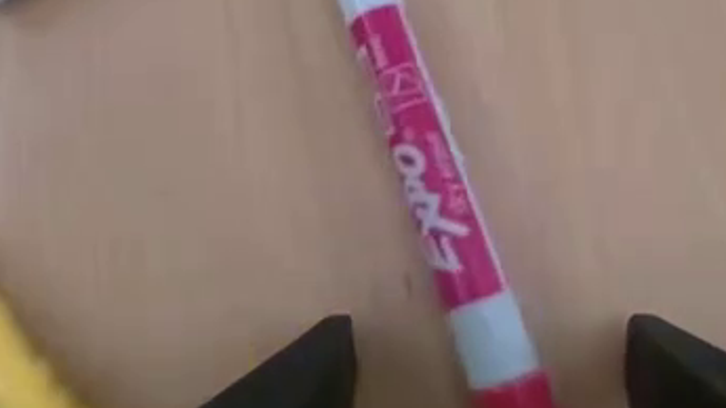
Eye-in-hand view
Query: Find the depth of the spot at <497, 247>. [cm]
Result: 10.8 cm
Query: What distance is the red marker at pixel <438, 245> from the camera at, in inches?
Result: 4.0 in
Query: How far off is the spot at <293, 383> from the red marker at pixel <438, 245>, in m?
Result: 0.033 m
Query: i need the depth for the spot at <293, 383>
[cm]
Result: 7.9 cm
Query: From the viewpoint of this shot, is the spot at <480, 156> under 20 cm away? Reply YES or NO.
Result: YES
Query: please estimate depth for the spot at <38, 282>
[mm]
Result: 110 mm
